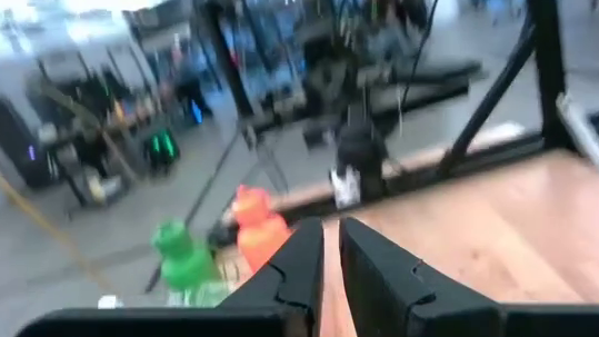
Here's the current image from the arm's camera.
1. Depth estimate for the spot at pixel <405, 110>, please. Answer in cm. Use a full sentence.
The z-distance from the camera to the spot at pixel <405, 110> is 115.0 centimetres.
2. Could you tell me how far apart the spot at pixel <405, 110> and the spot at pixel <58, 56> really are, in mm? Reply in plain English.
Straight-line distance, the spot at pixel <405, 110> to the spot at pixel <58, 56>: 4913 millimetres.
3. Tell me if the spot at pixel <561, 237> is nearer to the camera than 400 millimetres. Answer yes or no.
No.
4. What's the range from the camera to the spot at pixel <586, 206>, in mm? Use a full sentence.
The range from the camera to the spot at pixel <586, 206> is 543 millimetres.
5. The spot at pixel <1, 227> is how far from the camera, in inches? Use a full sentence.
Looking through the camera, the spot at pixel <1, 227> is about 197.9 inches away.
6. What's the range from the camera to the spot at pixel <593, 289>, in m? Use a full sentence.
The spot at pixel <593, 289> sits 0.421 metres from the camera.
